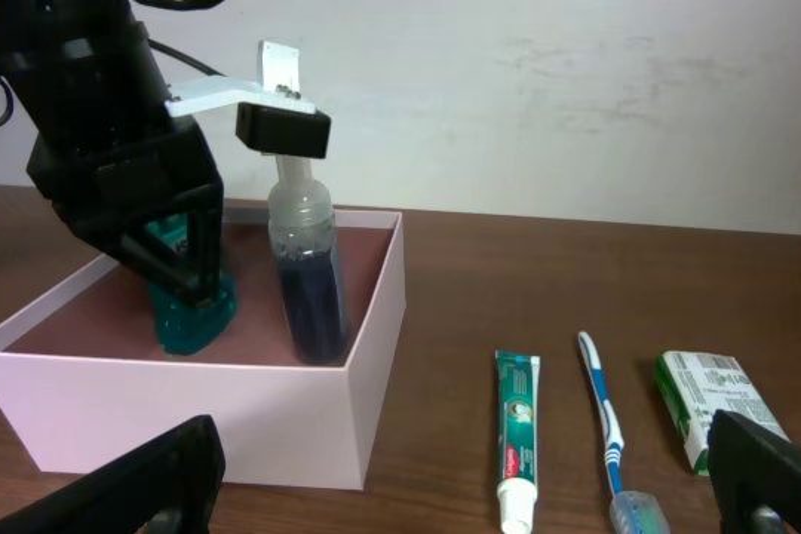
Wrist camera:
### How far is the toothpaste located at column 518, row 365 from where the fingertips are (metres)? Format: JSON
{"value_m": 0.267}

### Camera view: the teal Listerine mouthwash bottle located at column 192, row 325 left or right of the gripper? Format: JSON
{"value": "left"}

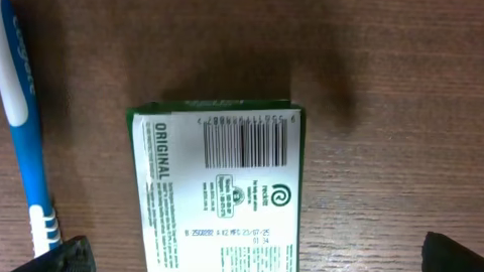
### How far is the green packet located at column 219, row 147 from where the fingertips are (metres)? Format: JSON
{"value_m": 0.033}

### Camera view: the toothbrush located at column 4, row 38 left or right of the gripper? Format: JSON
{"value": "left"}

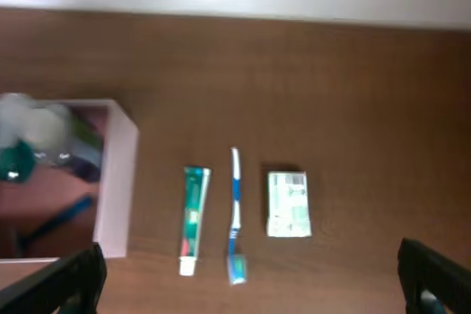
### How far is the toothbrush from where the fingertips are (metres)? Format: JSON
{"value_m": 0.313}

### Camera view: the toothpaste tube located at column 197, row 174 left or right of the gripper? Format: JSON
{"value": "left"}

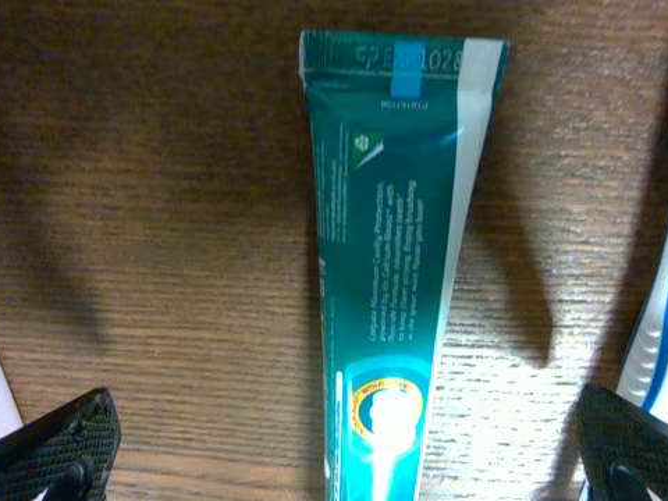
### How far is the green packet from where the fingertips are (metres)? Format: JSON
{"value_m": 0.066}

